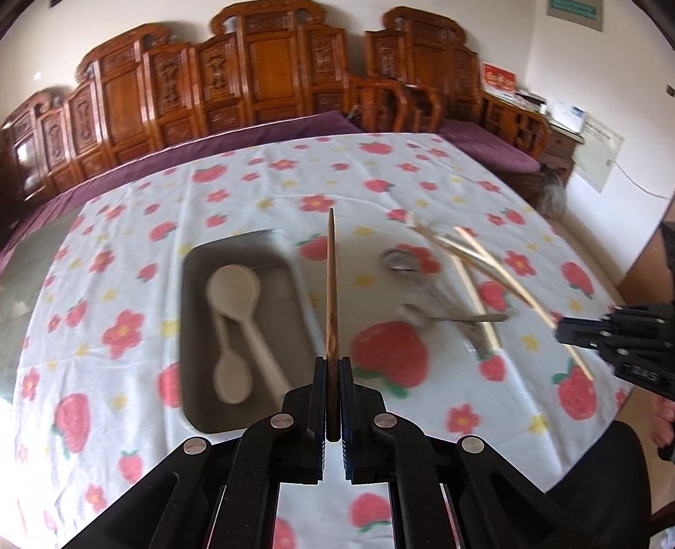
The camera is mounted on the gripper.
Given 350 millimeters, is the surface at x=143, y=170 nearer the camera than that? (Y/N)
N

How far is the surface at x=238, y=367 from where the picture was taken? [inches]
9.4 inches

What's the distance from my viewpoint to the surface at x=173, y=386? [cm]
23.0 centimeters

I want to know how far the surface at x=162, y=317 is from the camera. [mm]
283 millimeters

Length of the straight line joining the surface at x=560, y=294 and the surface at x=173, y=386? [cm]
51.9 centimeters

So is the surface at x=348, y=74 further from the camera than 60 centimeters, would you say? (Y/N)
Y

